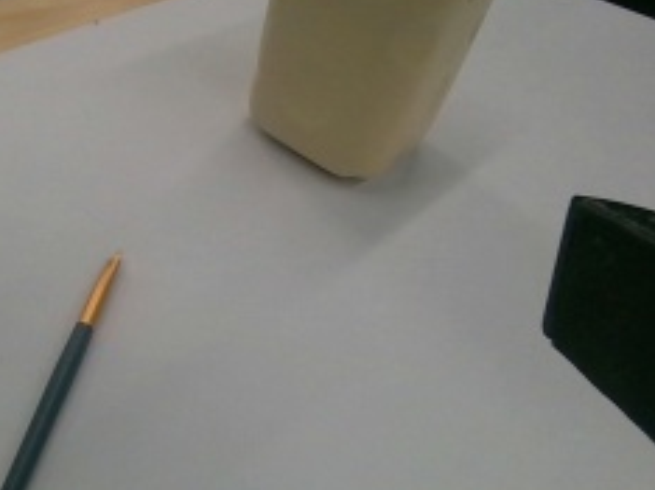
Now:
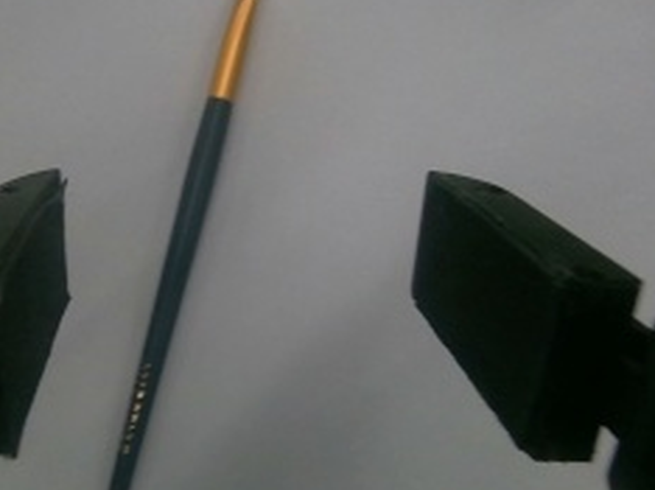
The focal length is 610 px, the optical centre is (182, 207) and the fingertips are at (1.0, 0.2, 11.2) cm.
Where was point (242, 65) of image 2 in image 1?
[103, 306]
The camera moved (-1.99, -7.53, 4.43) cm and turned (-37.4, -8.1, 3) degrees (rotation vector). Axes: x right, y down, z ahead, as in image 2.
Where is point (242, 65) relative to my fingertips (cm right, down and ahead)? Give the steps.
Same point in image 1: (103, 306)
Lens distortion: small
Without the rotation = (103, 306) rotated by (37.4, 8.1, -3) degrees = (183, -117)
Shift in y = -117 − 65 = -182 px
Pixels from centre = -117 − 207 = -324 px
Depth = (focal length × move down − pixels from centre × move ahead) / shift = (610 × (-7.53) − (-324) × 4.43) / (-182) = (-4593.3 − (-1435.32)) / (-182) = -3157.98 / (-182) = 17.4 cm
Right of the camera = (x − centre x) × depth / focal length = (242 − 182) × 17.4 / 610 = 1.7 cm
Down from the camera = (y − centre y) × depth / focal length = (65 − 207) × 17.4 / 610 = -4.1 cm
Offset = (right, down, depth) − fingertips = (1.7, -4.1, 17.4) − (1.0, 0.2, 11.2) = (0.7, -4.3, 6.2) cm
Would the fingertips close on that exact spot? no
